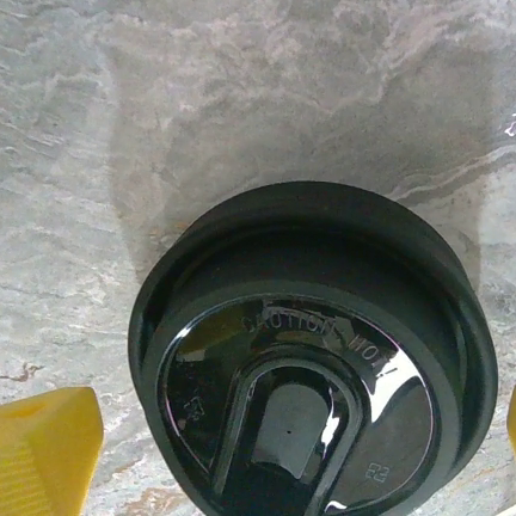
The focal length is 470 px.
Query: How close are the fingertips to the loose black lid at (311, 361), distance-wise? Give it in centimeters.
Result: About 1 centimeter straight-line.
